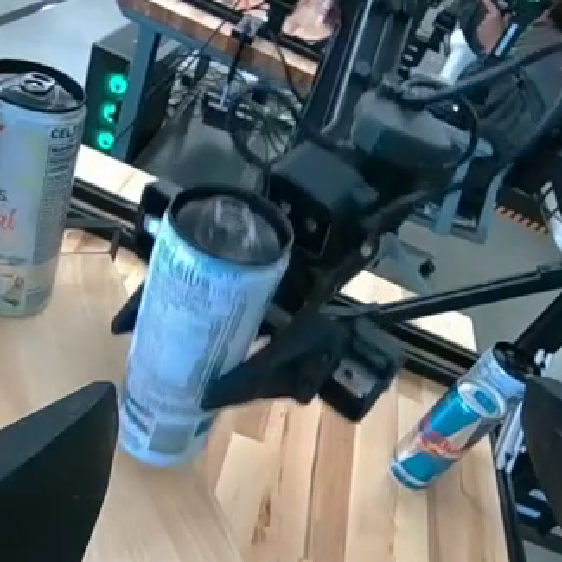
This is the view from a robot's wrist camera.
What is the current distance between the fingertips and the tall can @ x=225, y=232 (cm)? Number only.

14.0

